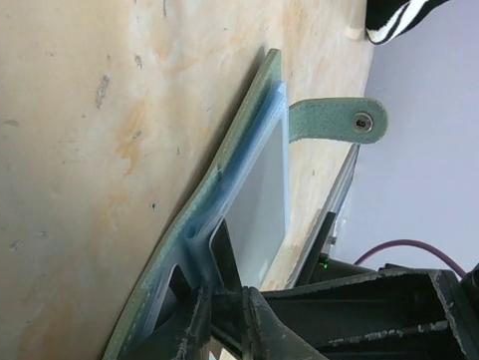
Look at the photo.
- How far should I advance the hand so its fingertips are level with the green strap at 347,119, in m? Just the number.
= 0.080
